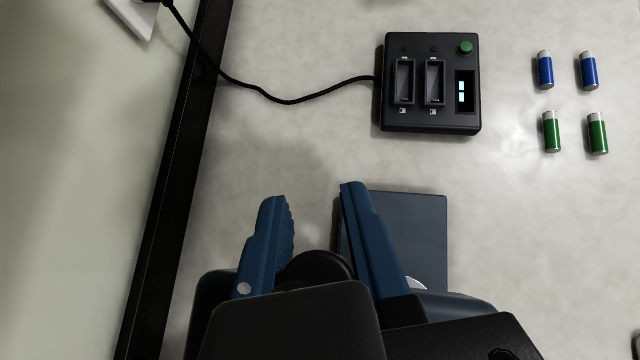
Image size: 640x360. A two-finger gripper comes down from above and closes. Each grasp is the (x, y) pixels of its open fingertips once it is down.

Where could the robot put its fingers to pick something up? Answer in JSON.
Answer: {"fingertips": [[526, 71], [556, 70]]}

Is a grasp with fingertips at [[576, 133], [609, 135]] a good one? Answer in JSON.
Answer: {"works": true}

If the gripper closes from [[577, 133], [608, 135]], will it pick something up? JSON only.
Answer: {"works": true}

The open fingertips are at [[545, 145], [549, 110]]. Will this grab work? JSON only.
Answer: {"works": false, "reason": "finger_hits_object"}

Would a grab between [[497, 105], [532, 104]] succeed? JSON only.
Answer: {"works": false, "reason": "misses"}

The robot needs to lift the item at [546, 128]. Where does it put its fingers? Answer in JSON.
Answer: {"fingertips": [[531, 133], [564, 133]]}

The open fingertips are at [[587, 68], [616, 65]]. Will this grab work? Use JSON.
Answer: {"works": false, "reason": "finger_hits_object"}

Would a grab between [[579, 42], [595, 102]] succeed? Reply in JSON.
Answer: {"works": true}

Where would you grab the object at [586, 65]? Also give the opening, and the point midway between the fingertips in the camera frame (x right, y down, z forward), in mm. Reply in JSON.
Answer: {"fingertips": [[569, 71], [599, 70]], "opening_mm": 35, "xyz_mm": [334, -138, 376]}

